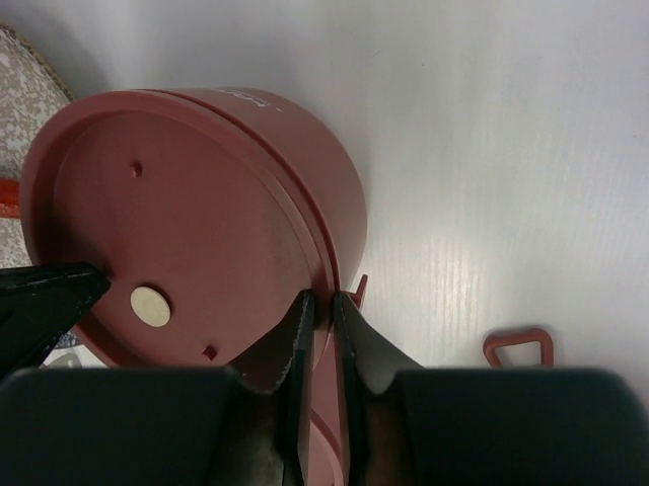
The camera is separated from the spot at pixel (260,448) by 56 millimetres.
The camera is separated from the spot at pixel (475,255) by 227 millimetres.
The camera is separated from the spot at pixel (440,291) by 241 millimetres.
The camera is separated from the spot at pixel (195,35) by 219 millimetres.
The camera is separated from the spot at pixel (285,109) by 180 millimetres.
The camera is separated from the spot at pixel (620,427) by 31 millimetres.
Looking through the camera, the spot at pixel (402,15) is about 190 millimetres away.
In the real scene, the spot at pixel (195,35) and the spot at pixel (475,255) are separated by 201 millimetres, point to point.
